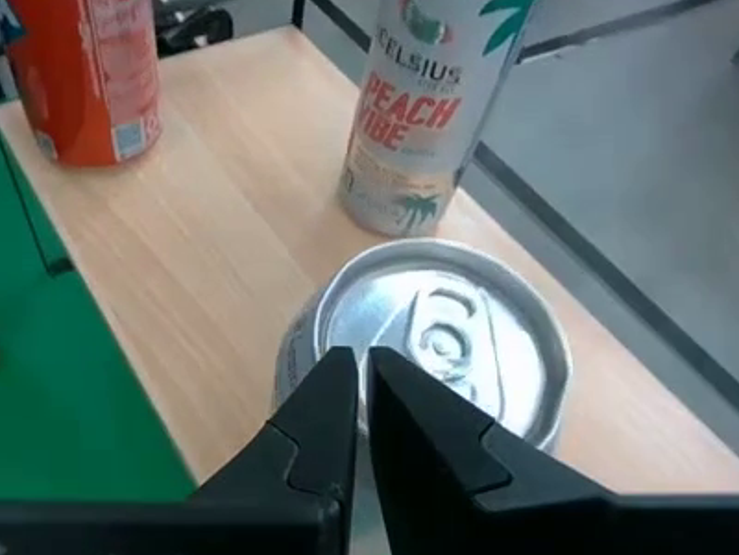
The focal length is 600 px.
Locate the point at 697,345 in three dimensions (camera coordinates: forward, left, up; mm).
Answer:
(1624, -841, -174)

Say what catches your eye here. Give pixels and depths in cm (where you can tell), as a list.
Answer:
- shelf [226,224]: 28.9 cm
- silver-topped can [438,357]
- red can [78,49]: 23.3 cm

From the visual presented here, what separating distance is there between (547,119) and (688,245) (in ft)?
1.98

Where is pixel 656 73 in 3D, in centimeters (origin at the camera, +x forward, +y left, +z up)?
(237.0, -108.5, 77.7)

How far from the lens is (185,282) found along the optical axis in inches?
10.45

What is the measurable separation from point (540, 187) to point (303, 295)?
171.4 cm

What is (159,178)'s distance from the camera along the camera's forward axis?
11.67 inches

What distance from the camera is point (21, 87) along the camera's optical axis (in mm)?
255

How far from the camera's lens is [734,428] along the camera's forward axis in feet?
4.93

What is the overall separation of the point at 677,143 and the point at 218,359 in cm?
223.4

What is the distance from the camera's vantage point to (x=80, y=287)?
415 millimetres

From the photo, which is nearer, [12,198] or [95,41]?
[95,41]

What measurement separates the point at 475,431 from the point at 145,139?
0.27 meters

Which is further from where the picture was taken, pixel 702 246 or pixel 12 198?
pixel 702 246

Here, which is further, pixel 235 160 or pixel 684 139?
pixel 684 139

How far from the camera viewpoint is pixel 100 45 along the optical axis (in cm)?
23.6

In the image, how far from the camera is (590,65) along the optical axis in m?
2.33

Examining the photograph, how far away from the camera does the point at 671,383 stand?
1.55 meters
